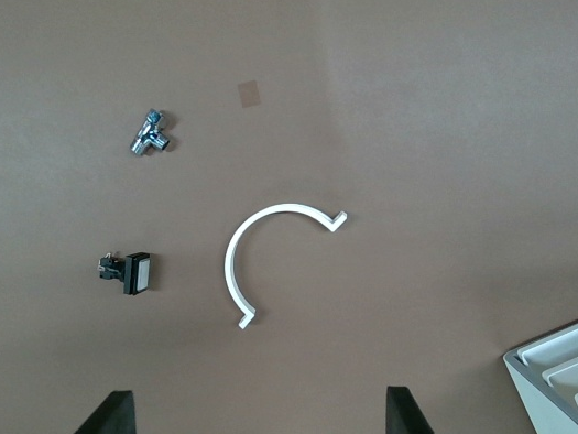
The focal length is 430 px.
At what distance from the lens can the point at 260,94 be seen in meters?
0.54

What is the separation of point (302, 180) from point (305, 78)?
124 mm

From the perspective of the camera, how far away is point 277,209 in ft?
1.77

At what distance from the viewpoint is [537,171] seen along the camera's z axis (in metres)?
0.54

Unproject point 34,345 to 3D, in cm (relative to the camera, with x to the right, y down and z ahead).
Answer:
(-35.0, 17.6, 57.5)

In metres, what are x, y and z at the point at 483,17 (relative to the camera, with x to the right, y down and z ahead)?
(0.234, -0.240, 0.520)

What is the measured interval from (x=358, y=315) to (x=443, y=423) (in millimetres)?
196

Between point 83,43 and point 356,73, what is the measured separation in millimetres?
339

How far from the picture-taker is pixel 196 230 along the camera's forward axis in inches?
21.80

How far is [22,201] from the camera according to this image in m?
0.56

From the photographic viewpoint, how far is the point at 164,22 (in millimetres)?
530

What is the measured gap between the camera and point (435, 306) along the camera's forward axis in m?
0.56

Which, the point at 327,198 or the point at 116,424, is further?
the point at 327,198

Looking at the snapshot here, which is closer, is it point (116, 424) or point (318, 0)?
point (116, 424)

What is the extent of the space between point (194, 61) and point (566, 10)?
17.80 inches

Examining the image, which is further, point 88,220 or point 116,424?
point 88,220

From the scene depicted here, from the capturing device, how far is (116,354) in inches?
22.57

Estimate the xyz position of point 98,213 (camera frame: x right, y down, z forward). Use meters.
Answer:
(-0.248, -0.005, 0.555)

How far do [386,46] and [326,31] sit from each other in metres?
0.08

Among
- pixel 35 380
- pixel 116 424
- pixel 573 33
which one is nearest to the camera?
pixel 116 424

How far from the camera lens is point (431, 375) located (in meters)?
0.57

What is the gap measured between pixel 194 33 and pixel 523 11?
398mm

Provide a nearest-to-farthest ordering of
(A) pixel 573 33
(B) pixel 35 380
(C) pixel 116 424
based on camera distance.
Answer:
1. (C) pixel 116 424
2. (A) pixel 573 33
3. (B) pixel 35 380
